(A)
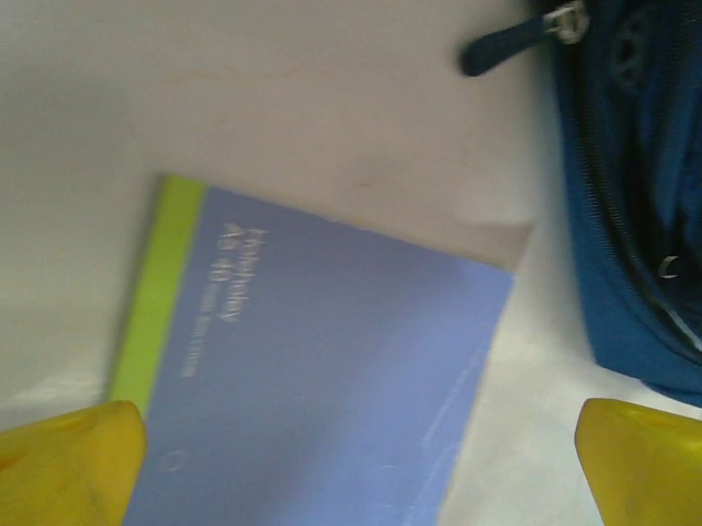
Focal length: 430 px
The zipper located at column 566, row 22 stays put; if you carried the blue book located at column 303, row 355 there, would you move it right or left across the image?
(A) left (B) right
(B) right
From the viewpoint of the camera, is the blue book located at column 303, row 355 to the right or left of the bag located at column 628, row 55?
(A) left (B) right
(A) left
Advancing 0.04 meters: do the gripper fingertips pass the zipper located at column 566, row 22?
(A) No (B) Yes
(A) No
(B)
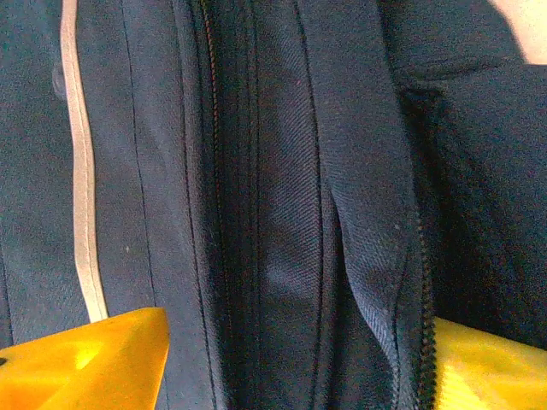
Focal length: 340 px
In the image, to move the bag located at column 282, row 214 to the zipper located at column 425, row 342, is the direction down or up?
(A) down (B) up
(A) down
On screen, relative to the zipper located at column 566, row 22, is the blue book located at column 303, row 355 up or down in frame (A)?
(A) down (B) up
(A) down
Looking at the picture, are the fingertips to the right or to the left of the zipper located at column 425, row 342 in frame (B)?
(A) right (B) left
(B) left
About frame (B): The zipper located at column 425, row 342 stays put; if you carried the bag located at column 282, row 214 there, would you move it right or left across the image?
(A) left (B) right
(B) right
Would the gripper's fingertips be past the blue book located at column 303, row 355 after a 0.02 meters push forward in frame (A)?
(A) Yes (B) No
(B) No
